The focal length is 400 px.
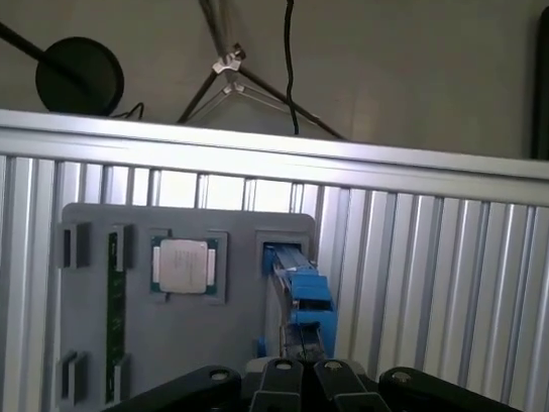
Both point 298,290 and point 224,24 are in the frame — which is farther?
point 224,24

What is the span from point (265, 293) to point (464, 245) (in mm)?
176

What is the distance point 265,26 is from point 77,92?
1.837ft

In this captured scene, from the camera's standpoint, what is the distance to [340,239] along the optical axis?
340mm

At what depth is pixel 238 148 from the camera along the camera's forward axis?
336 millimetres

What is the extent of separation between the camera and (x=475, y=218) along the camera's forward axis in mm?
345

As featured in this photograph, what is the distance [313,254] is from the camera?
0.33 metres

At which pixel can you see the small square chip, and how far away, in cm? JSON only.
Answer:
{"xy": [186, 267], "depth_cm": 31.2}

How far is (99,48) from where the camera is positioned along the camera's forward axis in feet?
3.65

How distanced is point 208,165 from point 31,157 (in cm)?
14.9

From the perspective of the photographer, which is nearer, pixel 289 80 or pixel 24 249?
pixel 24 249

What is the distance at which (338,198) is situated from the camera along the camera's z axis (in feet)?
1.12

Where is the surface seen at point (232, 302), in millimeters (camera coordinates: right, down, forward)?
(-34, 79, 323)

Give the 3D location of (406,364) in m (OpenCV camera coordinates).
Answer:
(0.113, 0.136, 0.339)

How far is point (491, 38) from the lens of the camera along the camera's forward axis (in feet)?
3.85

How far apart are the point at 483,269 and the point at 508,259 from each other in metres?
0.02

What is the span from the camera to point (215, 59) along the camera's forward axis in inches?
45.23
